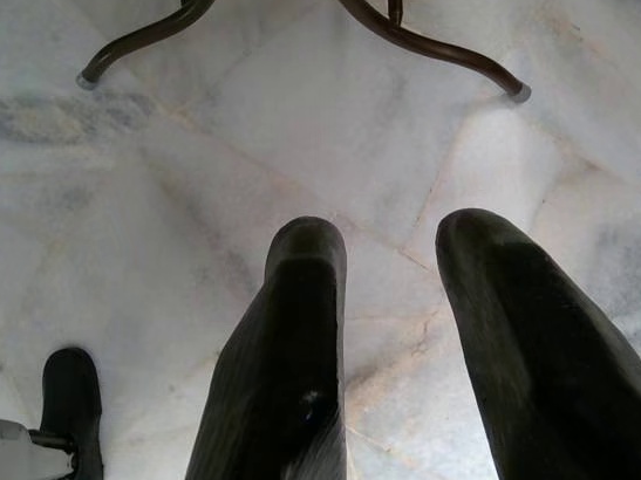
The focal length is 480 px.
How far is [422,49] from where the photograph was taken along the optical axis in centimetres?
53.7

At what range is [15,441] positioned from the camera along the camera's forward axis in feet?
1.576

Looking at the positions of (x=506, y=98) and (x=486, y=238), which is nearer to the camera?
(x=486, y=238)

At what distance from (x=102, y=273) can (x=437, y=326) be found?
46.2 centimetres

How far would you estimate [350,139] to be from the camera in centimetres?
65.8

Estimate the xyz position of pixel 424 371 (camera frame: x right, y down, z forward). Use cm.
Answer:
(14.0, 17.6, 63.0)

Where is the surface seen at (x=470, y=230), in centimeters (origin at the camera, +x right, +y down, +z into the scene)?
(2.8, -0.2, 8.7)

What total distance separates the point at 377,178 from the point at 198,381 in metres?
0.365

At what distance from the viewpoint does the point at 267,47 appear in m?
0.670

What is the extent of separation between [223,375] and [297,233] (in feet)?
0.103

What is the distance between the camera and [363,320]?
25.13 inches

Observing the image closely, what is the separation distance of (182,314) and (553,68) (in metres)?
0.635

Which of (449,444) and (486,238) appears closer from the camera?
(486,238)

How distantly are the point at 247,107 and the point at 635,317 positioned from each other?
0.614 m

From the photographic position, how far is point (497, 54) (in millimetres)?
667

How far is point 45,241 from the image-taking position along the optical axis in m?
0.661

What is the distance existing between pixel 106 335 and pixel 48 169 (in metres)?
0.249

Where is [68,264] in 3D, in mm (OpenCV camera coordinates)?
(-345, 32, 657)

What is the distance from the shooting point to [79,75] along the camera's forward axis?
26.37 inches

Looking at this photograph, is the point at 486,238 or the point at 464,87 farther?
the point at 464,87

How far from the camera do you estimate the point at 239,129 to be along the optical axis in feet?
2.175
